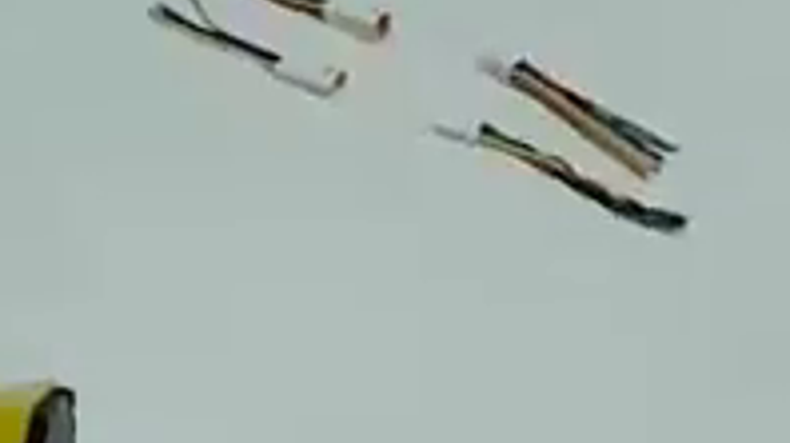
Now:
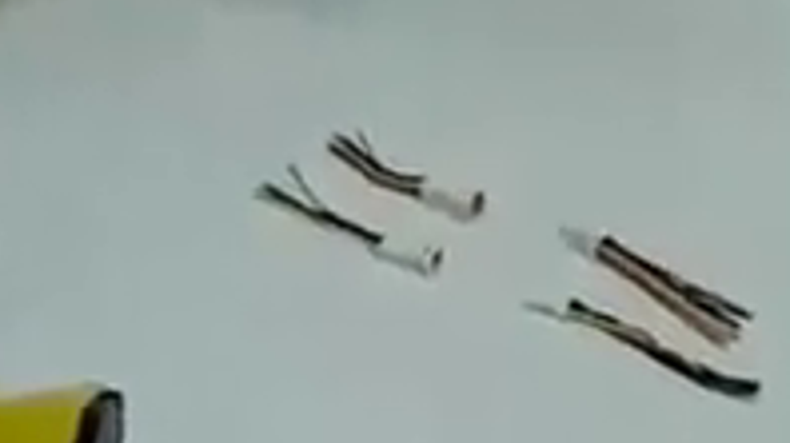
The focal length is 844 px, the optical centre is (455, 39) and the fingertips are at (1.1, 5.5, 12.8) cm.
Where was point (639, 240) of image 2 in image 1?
[555, 68]
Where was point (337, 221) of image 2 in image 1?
[233, 41]
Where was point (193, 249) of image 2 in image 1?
[83, 73]
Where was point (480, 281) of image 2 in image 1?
[385, 104]
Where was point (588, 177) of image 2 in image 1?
[508, 3]
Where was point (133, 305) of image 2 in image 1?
[19, 133]
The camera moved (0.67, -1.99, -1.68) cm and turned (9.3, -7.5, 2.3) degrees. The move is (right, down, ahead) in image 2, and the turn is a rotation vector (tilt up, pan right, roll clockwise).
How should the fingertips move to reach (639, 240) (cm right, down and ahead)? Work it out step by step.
Same point in image 1: (555, 68)
Lens distortion: too large to triangulate
Depth by eye ≈ 32.7 cm
Right of the camera ≈ 7.4 cm
Down from the camera ≈ 8.1 cm
From the fingertips = (right, down, depth) - fingertips = (7.4, 8.1, 32.7) - (1.1, 5.5, 12.8) = (6.3, 2.6, 19.9) cm
Is that point where the fingertips would close? no
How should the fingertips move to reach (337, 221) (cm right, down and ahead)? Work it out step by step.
Same point in image 1: (233, 41)
Lens distortion: too large to triangulate
Depth by eye ≈ 35.5 cm
Right of the camera ≈ -5.1 cm
Down from the camera ≈ 7.8 cm
From the fingertips = (right, down, depth) - fingertips = (-5.1, 7.8, 35.5) - (1.1, 5.5, 12.8) = (-6.2, 2.3, 22.7) cm
Is that point where the fingertips would close? no
